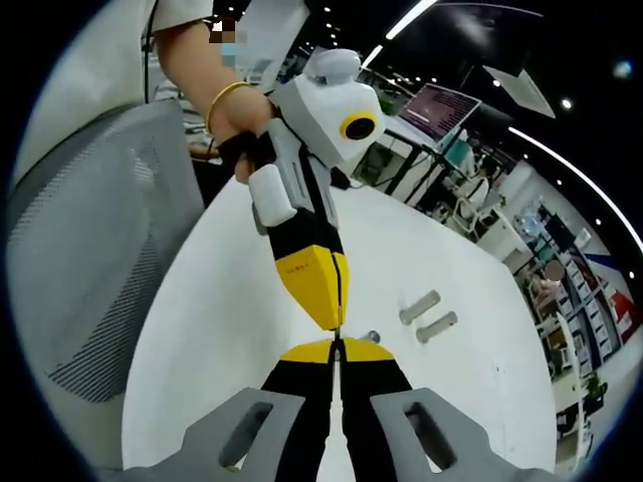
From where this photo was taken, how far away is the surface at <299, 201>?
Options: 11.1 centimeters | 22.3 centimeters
11.1 centimeters
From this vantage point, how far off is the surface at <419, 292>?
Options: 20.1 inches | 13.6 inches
13.6 inches
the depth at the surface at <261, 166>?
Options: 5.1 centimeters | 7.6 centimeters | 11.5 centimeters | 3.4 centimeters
11.5 centimeters
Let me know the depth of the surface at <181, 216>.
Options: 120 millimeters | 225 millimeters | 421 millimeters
225 millimeters
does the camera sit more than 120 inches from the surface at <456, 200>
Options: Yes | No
No
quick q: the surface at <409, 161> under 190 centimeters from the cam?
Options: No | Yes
Yes
